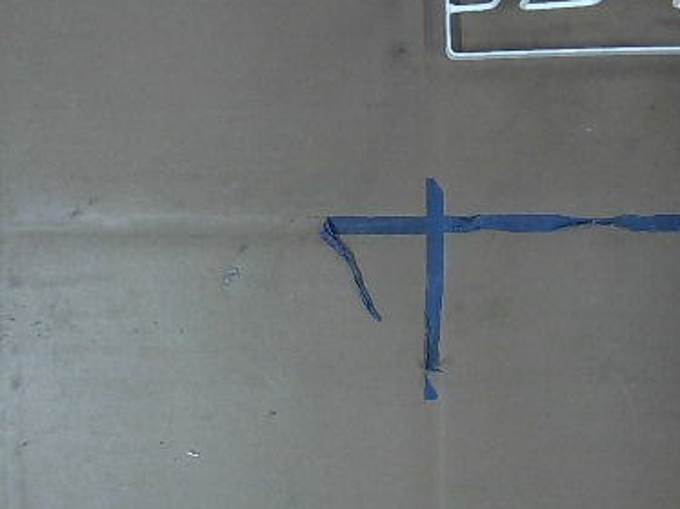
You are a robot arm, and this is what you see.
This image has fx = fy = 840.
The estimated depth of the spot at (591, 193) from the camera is forty-eight centimetres.
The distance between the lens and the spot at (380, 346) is forty-nine centimetres.
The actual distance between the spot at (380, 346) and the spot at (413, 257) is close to six centimetres.
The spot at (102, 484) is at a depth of fifty centimetres.
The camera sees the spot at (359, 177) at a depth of forty-eight centimetres.
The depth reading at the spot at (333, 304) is forty-nine centimetres.
